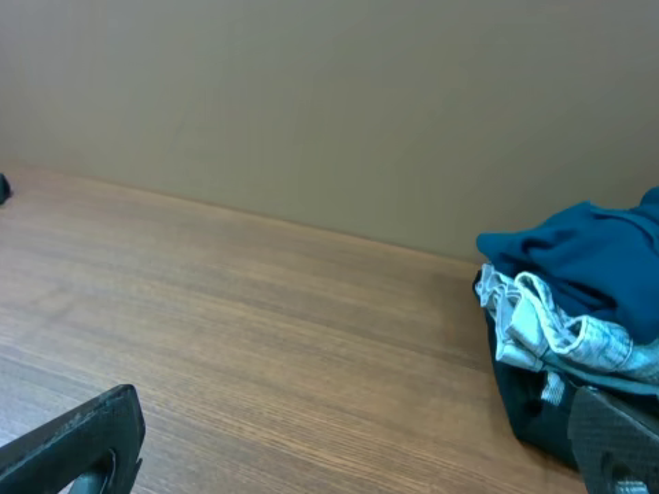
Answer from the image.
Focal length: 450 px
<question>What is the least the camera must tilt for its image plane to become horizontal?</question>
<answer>65 degrees.</answer>
